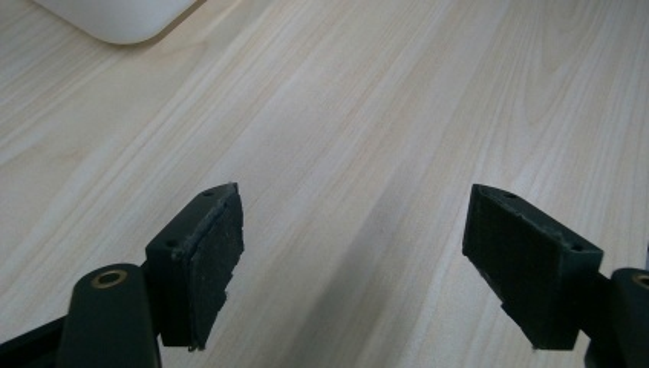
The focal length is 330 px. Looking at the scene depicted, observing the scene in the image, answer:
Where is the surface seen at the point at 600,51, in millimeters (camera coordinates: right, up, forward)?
(169, 81, 201)

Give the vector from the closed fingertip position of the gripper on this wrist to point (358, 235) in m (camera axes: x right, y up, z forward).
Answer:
(0.005, -0.014, 0.029)

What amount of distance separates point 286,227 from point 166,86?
0.093m

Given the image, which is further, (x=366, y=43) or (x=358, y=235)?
(x=366, y=43)

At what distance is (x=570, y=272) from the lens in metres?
0.065

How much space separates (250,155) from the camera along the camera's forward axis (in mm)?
152

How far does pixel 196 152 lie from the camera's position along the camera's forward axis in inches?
5.89

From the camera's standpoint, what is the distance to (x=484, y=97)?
0.585ft

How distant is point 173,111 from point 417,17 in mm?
147

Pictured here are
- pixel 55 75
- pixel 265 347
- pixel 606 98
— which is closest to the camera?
pixel 265 347

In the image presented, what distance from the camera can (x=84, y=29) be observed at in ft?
0.521

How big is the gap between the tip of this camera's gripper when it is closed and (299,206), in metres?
0.037

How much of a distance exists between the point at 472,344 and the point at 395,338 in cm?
3.1

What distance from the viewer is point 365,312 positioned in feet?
0.428

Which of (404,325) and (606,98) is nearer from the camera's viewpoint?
(404,325)

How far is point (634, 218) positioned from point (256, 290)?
18.0 cm

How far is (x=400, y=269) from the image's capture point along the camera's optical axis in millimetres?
138

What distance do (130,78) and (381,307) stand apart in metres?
0.157

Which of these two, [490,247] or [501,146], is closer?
[490,247]

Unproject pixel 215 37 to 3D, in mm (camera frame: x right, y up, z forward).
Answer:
(-58, 78, 176)

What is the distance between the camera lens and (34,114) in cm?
14.9

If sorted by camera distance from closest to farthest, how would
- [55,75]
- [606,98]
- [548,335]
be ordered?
[548,335], [55,75], [606,98]

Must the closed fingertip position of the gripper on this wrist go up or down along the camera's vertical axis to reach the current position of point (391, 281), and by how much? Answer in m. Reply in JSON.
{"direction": "down", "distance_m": 0.032}

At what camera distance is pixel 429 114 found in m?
0.170

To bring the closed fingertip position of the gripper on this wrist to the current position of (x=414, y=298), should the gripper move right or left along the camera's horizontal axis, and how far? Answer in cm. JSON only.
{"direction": "right", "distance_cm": 2.7}

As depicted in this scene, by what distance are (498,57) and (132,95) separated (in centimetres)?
19.7

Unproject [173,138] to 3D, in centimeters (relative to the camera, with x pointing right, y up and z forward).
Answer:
(-6.9, 2.1, 15.1)
